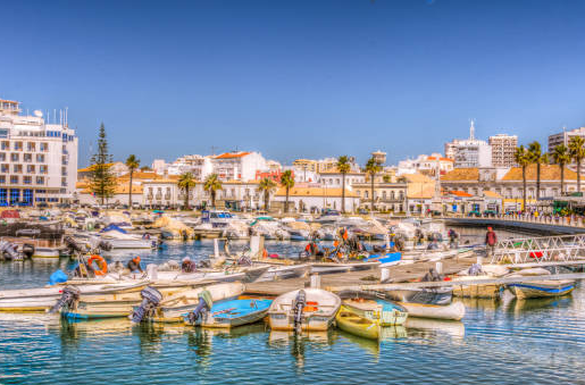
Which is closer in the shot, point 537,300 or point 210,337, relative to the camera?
point 210,337

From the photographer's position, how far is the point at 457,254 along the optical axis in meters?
45.5

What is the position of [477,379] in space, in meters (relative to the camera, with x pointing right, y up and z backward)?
(5.56, -5.64, -18.84)

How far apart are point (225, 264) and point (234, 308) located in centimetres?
947

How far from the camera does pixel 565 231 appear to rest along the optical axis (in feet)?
239

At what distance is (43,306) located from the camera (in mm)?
26750

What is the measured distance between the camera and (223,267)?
34289 millimetres

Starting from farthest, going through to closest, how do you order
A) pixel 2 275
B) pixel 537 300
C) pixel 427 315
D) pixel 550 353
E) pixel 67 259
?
pixel 67 259, pixel 2 275, pixel 537 300, pixel 427 315, pixel 550 353

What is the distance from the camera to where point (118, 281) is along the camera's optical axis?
27.6 meters

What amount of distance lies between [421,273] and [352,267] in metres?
4.17

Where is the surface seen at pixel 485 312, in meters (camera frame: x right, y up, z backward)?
(8.93, -5.58, -29.03)

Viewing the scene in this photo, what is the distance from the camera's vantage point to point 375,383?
1844 cm

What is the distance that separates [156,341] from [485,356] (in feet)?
38.5

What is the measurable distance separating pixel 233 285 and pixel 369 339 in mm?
7561

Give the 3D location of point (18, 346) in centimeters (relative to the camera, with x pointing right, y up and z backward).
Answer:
(-961, -543, -2143)

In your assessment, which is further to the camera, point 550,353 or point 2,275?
point 2,275

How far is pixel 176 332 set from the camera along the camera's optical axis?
950 inches

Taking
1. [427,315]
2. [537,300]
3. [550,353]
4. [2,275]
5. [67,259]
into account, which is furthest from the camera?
[67,259]

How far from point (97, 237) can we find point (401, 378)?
152 feet

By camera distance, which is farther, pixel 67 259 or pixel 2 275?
pixel 67 259

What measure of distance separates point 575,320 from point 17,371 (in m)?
22.6

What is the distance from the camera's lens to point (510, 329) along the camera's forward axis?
1009 inches

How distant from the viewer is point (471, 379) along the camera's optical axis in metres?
18.8
